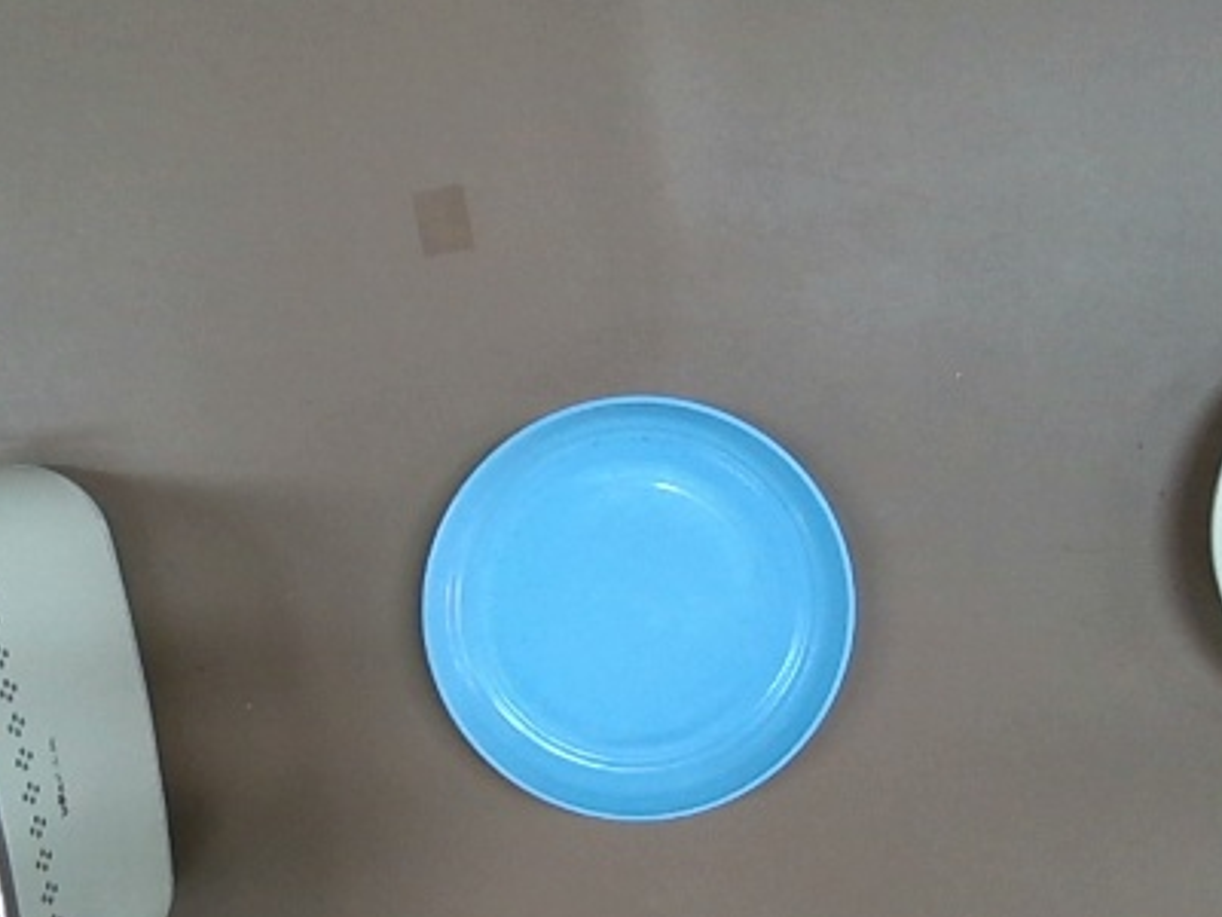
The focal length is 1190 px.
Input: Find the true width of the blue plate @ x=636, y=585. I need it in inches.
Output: 7.8in
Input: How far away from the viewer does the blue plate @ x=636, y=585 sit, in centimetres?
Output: 56.0cm
